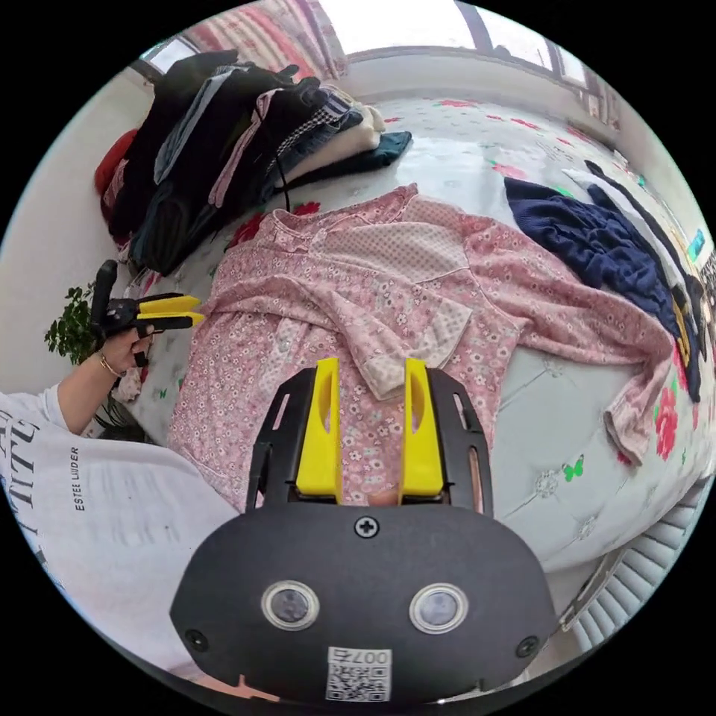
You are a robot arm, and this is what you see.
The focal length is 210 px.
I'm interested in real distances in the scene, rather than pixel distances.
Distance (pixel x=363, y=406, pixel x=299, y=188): 21.9 inches
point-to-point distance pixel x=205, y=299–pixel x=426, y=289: 18.3 inches
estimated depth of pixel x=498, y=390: 7.2 inches
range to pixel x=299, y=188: 16.3 inches
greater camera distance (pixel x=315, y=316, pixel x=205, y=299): Pixel x=205, y=299
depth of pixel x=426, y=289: 9.1 inches
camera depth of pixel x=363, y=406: 8.7 inches
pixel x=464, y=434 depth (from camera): 2.8 inches
